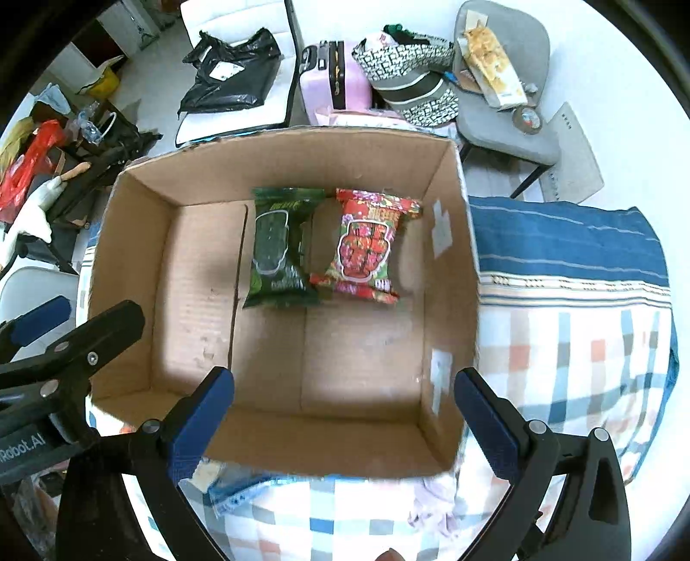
How far back from the lens is point (264, 187)? Say it as you would aloud. Twenty-five centimetres
Distance of the open cardboard box @ (130, 276) from the lens? Say it as you would aloud. Twenty-two centimetres
quick q: point (343, 396) under 10 centimetres from the cam? (yes/no) No
Locate a green soft packet with one point. (278, 250)
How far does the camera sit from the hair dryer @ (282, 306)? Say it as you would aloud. No hair dryer visible
